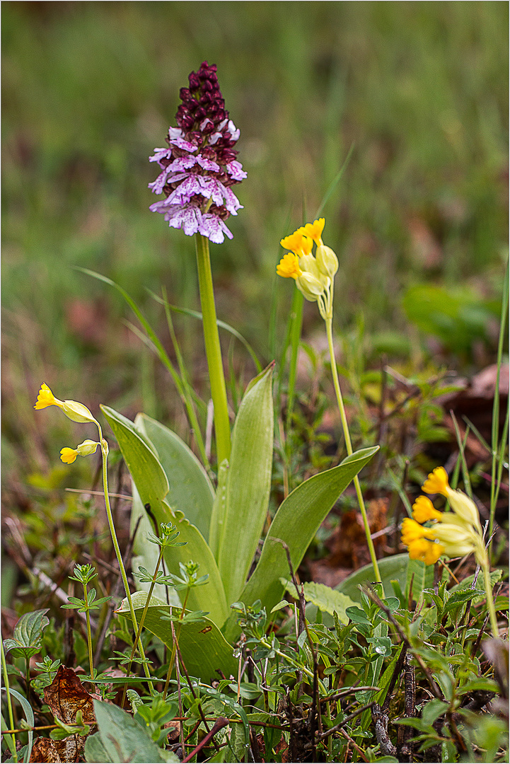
When you look at this picture and think about how far things are from the camera, which would you say is nearer, the brown twig located at (405, 640) or the broad green orchid leaf located at (248, 482)?

the brown twig

